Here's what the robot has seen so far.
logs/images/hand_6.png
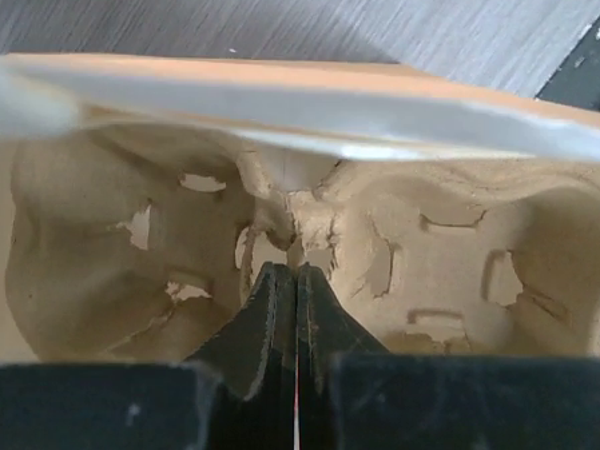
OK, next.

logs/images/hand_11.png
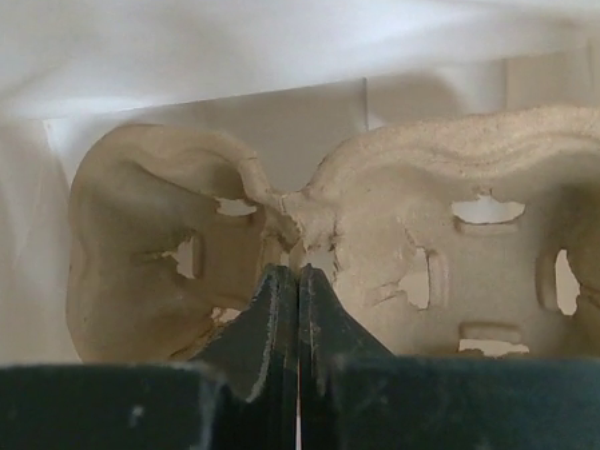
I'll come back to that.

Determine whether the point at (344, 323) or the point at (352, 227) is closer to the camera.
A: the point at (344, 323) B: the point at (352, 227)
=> A
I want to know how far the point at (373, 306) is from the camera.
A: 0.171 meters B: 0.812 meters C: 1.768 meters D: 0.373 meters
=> A
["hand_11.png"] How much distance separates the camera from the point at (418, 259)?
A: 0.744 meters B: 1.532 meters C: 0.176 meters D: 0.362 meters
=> C
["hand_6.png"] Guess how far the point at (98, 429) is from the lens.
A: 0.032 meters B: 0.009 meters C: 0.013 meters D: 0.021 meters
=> A
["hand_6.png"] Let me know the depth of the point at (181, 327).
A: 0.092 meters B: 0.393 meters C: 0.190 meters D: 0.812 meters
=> C
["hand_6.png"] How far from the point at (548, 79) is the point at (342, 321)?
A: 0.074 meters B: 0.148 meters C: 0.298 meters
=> C
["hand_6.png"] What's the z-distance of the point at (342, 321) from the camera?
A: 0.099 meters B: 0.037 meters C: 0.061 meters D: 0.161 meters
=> A
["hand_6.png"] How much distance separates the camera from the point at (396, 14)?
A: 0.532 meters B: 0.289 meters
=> B
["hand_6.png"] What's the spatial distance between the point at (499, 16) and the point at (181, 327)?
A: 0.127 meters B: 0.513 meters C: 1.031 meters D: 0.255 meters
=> D
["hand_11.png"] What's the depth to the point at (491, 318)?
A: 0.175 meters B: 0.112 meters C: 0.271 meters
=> A
